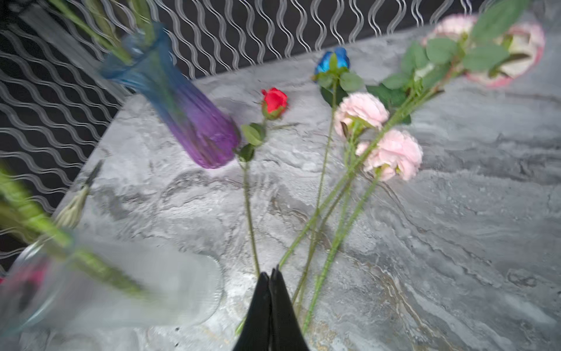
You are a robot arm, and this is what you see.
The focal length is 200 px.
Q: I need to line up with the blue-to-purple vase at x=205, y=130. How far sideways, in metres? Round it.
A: 0.11 meters to the left
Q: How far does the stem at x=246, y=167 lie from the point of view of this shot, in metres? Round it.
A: 0.38 meters
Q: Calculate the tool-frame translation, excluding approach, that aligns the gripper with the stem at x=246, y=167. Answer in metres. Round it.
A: 0.04 meters to the left; 0.08 meters down
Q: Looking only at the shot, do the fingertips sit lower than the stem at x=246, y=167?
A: yes
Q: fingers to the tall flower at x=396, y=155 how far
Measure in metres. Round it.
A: 0.25 meters
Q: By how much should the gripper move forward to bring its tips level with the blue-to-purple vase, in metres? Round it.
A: 0.27 meters
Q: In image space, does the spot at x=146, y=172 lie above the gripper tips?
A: yes
